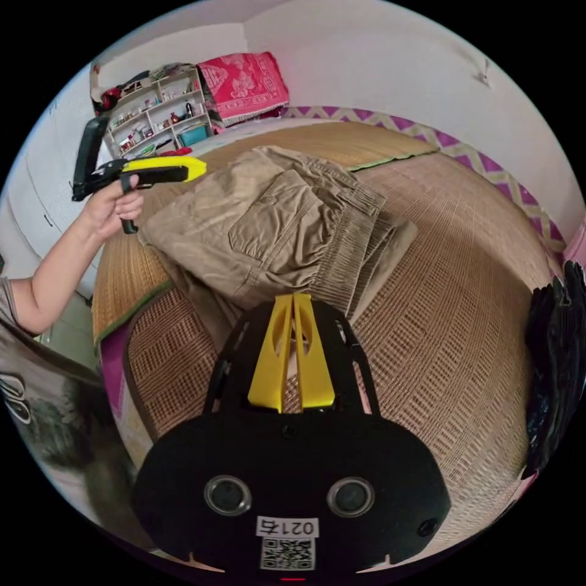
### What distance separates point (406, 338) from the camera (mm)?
161

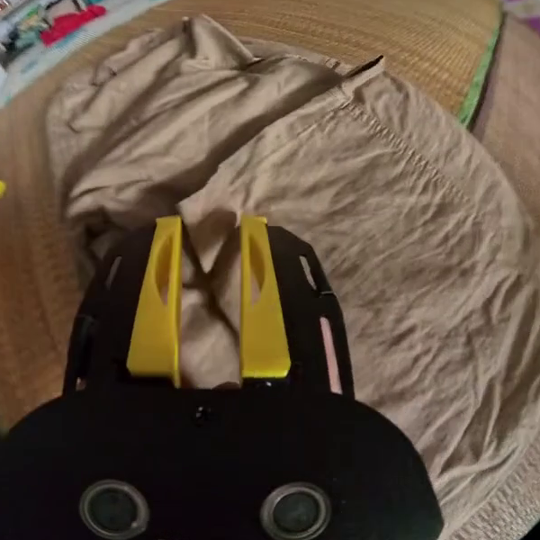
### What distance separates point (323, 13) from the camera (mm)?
325

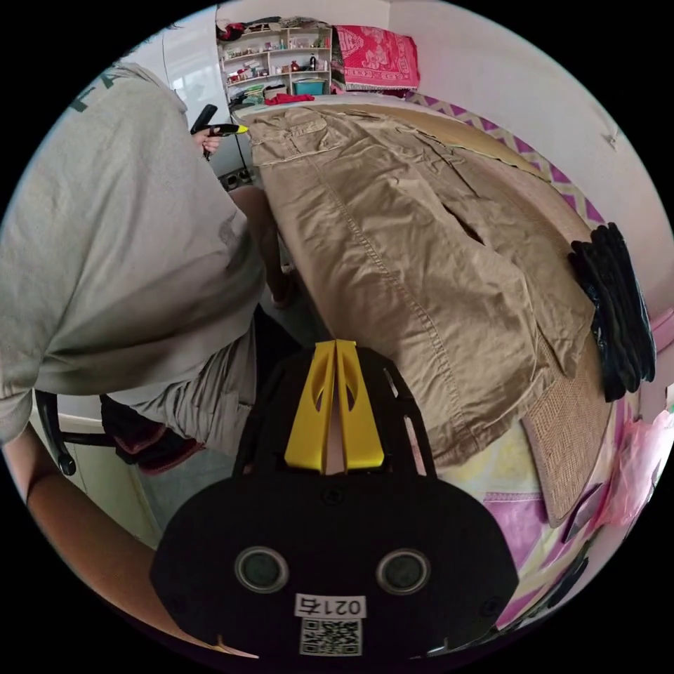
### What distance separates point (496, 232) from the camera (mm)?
242

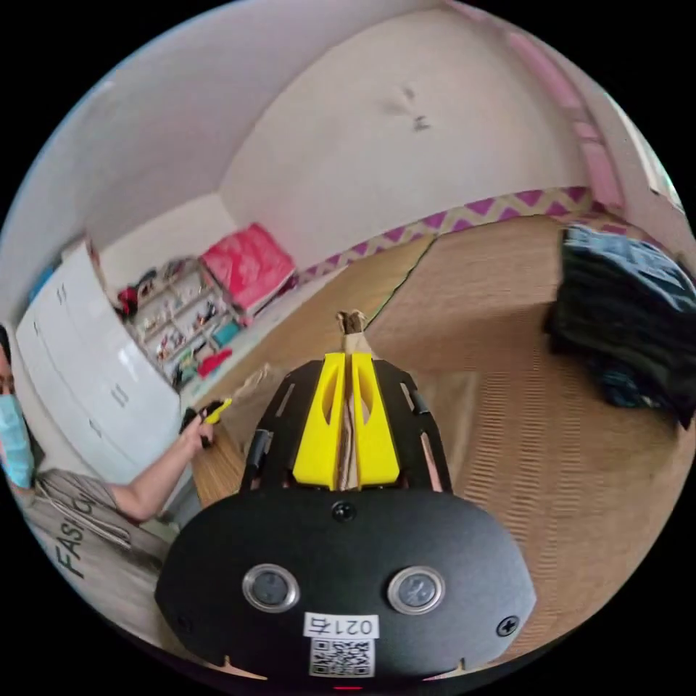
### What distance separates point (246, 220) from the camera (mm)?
2203

